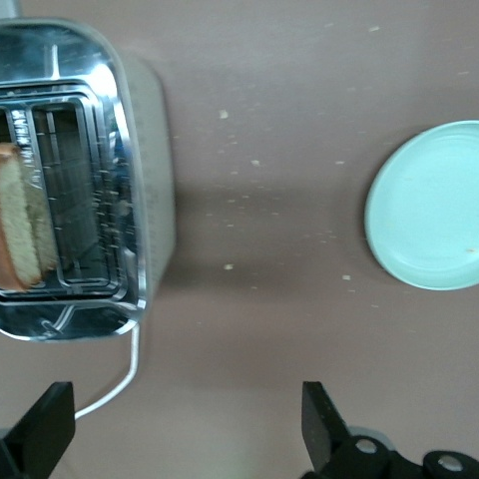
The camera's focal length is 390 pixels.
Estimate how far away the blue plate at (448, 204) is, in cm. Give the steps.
Physical size ≈ 19.7 cm
Opposite edges: (447, 124), (447, 288)
Size in the image = 288 − 124 = 164 px
Distance from the camera = focal length × physical size / size in the image = 390 × 19.7 / 164 = 46.8 cm
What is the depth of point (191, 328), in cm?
52.6
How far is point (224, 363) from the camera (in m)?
0.541
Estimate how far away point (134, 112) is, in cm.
29.4
